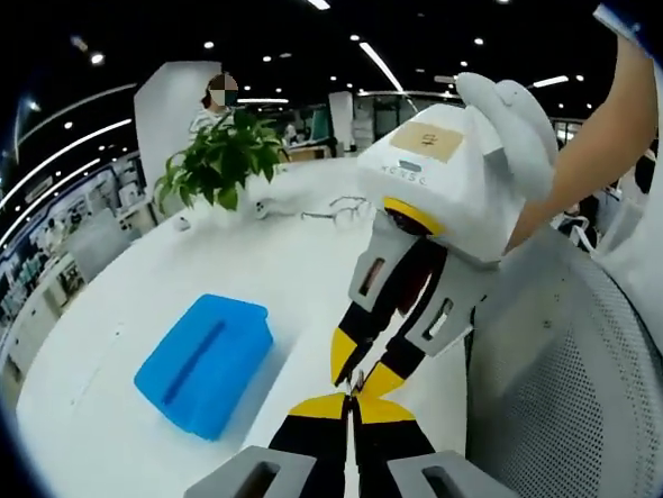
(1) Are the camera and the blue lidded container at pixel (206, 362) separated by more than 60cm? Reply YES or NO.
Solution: NO
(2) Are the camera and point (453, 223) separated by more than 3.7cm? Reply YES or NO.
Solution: YES
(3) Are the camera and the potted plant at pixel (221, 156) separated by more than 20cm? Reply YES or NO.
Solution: YES
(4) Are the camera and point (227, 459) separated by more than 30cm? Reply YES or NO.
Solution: NO
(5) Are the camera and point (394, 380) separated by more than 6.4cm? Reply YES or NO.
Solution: YES
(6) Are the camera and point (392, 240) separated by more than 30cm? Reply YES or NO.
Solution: NO
